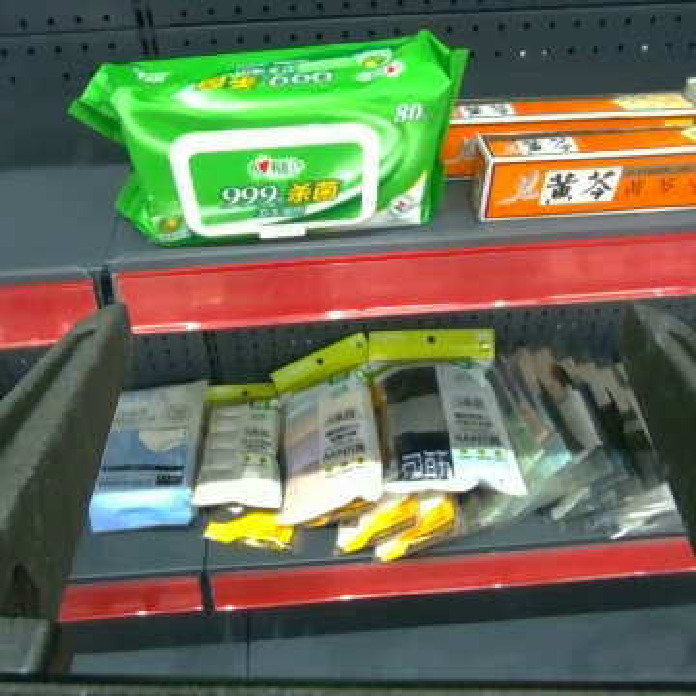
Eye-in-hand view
the green wipes pack at (279, 138), width
(1) 18.5 cm (2) 10.4 cm (3) 5.9 cm
(2)
What's the end-to-end length of the green wipes pack at (279, 138)?
(1) 17.5 cm (2) 12.3 cm
(1)
What distance separates the green wipes pack at (279, 138) from the camera?
(1) 34.1 cm (2) 68.9 cm (3) 8.4 cm (4) 16.9 cm
(1)
